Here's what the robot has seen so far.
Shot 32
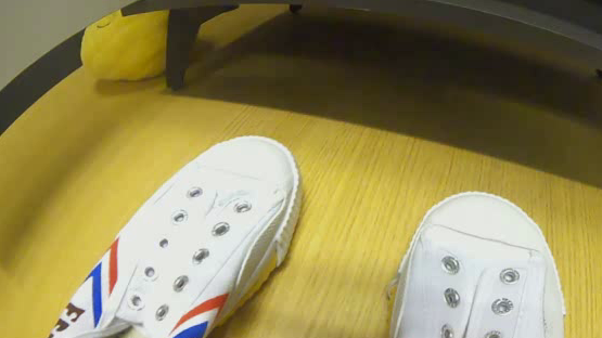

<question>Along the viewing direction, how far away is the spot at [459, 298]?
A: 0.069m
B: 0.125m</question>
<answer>B: 0.125m</answer>
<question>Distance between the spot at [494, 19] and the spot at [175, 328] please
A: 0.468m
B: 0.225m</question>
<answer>B: 0.225m</answer>
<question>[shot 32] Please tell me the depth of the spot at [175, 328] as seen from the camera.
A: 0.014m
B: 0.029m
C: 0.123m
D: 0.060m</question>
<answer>C: 0.123m</answer>
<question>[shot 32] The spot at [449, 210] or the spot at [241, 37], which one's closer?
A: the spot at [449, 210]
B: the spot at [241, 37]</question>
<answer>A: the spot at [449, 210]</answer>
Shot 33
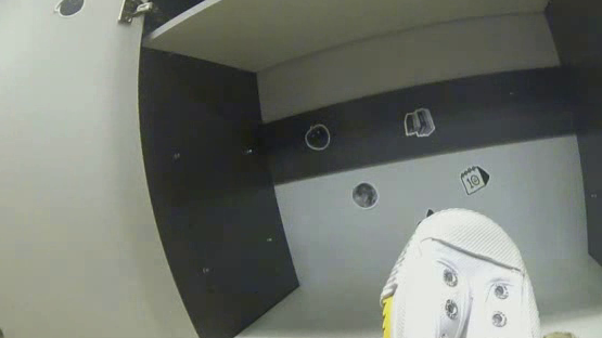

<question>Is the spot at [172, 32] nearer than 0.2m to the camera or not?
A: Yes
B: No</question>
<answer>B: No</answer>
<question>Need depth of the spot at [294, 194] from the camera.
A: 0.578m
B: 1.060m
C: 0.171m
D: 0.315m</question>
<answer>A: 0.578m</answer>
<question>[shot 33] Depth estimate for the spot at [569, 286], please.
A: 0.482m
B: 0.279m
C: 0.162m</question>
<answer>B: 0.279m</answer>
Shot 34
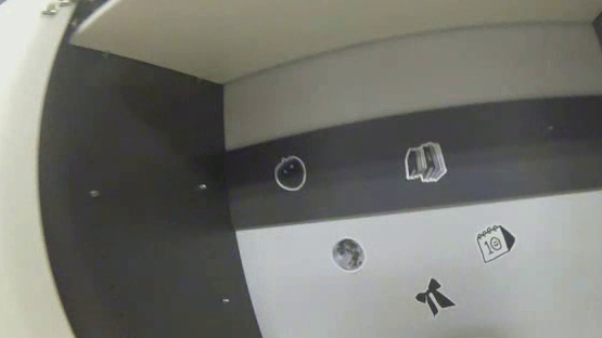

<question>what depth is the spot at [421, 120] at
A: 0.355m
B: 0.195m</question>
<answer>A: 0.355m</answer>
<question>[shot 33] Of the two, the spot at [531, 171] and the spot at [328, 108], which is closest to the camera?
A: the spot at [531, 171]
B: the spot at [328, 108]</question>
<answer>A: the spot at [531, 171]</answer>
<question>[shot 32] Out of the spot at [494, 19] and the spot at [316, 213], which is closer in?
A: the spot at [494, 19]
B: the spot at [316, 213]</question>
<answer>A: the spot at [494, 19]</answer>
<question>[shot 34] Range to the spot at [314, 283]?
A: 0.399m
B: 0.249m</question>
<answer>A: 0.399m</answer>
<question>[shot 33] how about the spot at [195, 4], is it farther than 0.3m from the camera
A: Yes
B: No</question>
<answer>A: Yes</answer>
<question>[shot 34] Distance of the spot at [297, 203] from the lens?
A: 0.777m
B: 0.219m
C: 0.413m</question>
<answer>C: 0.413m</answer>
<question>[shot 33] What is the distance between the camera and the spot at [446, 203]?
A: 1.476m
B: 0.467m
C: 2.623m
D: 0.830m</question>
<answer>B: 0.467m</answer>
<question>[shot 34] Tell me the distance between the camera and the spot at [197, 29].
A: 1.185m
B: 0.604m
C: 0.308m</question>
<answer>C: 0.308m</answer>
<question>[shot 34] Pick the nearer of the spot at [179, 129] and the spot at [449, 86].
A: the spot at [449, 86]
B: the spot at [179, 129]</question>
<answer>A: the spot at [449, 86]</answer>
